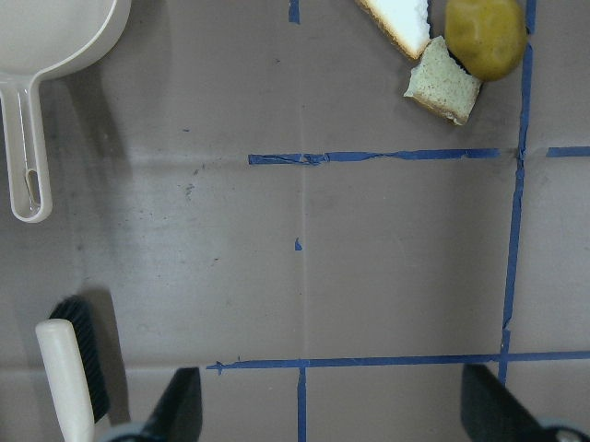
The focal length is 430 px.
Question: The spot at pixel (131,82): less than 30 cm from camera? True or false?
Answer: false

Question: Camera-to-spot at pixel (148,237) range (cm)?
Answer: about 47 cm

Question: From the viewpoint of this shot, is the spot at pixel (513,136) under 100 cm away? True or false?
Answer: true

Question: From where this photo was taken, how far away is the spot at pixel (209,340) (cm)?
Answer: about 50 cm

